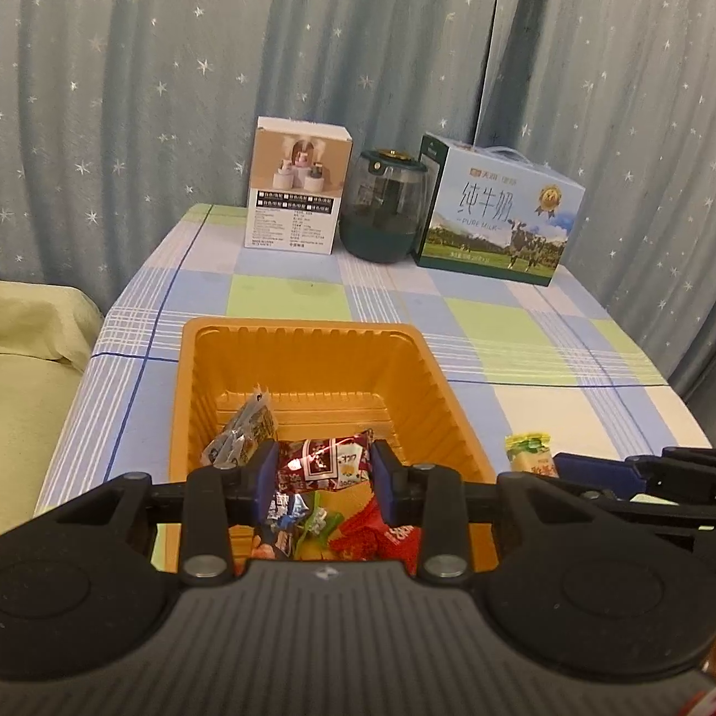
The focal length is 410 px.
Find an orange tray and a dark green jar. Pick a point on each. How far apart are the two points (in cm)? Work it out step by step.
Orange tray: pixel (335, 379), depth ≈ 38.7 cm
Dark green jar: pixel (384, 195), depth ≈ 56.3 cm
Gap in the image plane ≈ 26.2 cm
Depth gap = 56.3 - 38.7 = 17.6 cm
Straight-line distance = √(gap in the image plane² + depth gap²) = √(26.2² + 17.6²) = 31.6 cm
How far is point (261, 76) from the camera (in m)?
0.630
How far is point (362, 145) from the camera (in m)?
0.773
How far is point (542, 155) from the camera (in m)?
0.730
